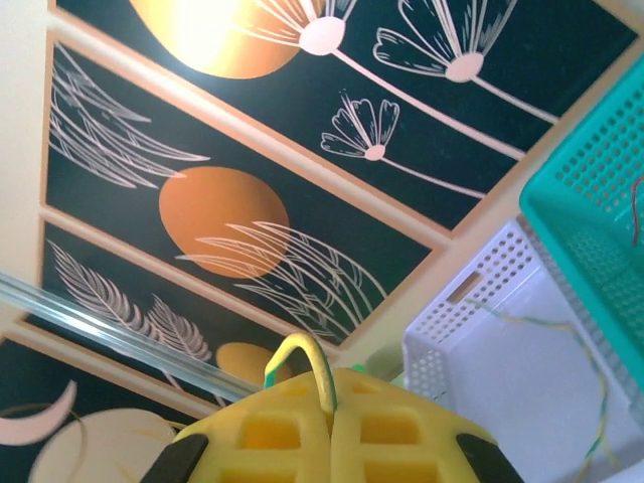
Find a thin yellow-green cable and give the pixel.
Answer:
(299, 339)

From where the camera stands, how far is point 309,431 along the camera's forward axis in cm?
6.5

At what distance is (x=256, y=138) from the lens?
56.2cm

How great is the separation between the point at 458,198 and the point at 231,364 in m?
0.633

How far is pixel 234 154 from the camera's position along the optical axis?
0.583 m

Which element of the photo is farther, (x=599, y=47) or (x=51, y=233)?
(x=51, y=233)

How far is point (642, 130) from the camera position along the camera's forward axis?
42.6cm

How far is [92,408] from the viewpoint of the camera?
0.793 meters

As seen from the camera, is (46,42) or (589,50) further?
(46,42)

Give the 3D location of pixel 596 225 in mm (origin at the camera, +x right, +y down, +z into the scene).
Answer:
(323, -23, 463)

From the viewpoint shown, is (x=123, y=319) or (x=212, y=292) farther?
(x=123, y=319)

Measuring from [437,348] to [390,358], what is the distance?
17.8 centimetres

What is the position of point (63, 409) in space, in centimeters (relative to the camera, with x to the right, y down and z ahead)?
(-50.4, 31.9, 76.9)

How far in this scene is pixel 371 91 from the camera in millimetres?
497

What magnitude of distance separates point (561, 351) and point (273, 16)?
513mm

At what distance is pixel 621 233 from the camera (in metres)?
0.450

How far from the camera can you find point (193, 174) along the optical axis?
616mm

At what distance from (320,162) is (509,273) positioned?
312 millimetres
